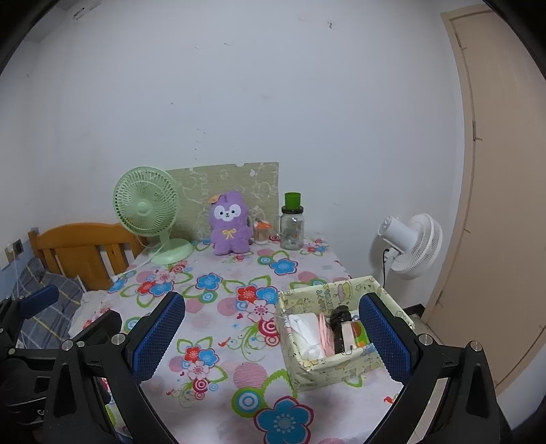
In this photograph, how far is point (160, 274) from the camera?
578 millimetres

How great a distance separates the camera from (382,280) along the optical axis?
39.89 inches

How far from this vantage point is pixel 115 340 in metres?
0.061

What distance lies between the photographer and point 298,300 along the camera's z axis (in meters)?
0.362

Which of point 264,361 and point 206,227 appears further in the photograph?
point 206,227

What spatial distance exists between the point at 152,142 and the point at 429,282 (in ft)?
5.587

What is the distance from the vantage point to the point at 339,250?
0.908m

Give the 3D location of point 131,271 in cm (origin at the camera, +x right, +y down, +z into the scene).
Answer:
(-46.8, 12.3, 58.5)

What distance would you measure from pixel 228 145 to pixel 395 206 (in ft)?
2.522

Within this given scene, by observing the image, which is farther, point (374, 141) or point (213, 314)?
point (374, 141)

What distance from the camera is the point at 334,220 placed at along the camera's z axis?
0.849 m

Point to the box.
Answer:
[328, 367]

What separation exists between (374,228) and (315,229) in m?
0.294

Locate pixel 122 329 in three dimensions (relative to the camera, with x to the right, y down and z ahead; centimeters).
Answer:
(-34.3, 21.8, 35.9)

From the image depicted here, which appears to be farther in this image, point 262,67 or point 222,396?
point 262,67

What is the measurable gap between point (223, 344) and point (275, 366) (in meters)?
0.110

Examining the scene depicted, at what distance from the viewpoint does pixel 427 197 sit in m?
0.850

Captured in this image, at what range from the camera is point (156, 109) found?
59.7 cm
